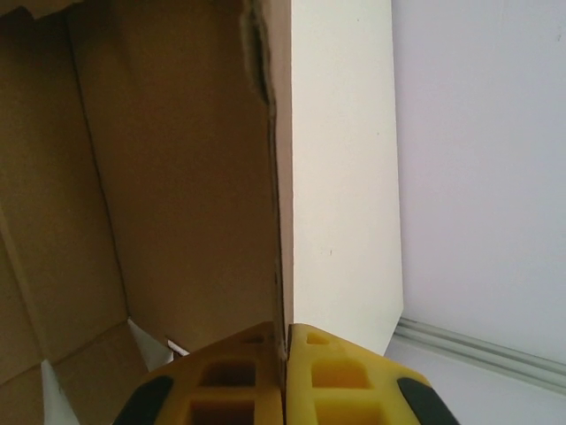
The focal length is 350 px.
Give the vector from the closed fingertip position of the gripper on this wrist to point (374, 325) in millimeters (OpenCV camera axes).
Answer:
(139, 141, 444)

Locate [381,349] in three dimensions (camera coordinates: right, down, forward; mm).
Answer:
(166, 236, 591)

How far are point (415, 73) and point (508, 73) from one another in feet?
0.355

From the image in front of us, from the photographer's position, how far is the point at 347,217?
397mm

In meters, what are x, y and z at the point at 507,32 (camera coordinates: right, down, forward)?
(0.247, -0.200, 0.380)

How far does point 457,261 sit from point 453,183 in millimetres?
140

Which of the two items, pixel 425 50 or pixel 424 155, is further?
pixel 424 155

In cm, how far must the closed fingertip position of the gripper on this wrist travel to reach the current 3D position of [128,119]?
8.8

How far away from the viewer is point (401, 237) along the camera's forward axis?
1.968 feet

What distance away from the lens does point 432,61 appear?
0.438 m

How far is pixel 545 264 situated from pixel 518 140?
0.621 ft

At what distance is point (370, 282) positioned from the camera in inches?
19.48

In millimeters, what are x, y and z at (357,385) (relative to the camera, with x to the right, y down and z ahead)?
(15, 35, 70)

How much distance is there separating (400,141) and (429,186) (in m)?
0.082

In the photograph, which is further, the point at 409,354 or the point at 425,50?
the point at 409,354

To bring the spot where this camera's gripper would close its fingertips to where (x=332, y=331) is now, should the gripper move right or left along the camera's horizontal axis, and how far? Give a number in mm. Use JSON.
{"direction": "right", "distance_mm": 54}

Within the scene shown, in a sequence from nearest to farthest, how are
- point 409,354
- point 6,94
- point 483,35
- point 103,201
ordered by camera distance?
1. point 6,94
2. point 103,201
3. point 483,35
4. point 409,354

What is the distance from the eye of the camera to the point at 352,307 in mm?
446

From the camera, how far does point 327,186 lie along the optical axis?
347 mm

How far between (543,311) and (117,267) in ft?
1.996

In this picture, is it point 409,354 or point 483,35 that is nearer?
point 483,35

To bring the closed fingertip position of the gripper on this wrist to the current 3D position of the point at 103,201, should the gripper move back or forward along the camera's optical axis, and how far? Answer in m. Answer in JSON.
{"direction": "forward", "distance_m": 0.046}

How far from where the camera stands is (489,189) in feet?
1.556

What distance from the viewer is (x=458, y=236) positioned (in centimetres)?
53.7

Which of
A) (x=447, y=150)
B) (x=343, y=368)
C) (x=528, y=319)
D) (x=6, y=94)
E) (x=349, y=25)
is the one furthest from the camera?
(x=528, y=319)

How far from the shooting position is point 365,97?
0.399m

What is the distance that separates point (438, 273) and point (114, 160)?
58.2 cm
